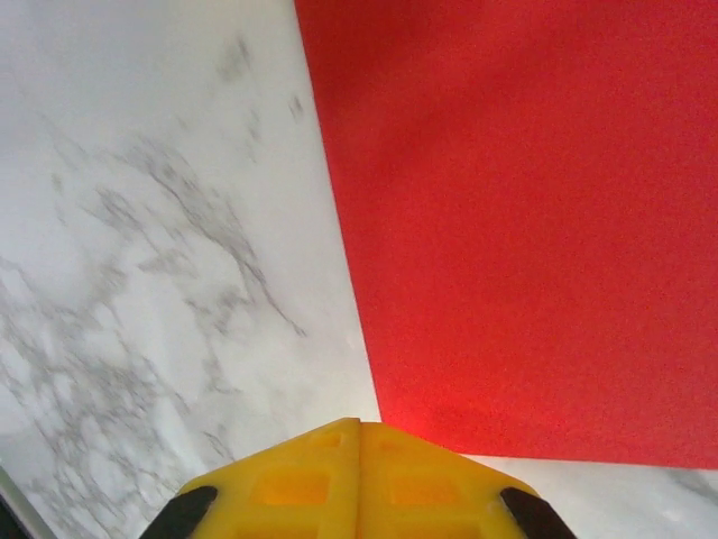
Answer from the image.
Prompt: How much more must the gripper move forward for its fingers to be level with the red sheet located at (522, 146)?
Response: 1.9 centimeters

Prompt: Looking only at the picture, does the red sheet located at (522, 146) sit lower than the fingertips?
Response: no

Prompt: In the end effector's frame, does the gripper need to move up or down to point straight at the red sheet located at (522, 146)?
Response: up

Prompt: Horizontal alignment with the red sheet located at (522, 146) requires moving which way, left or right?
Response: right

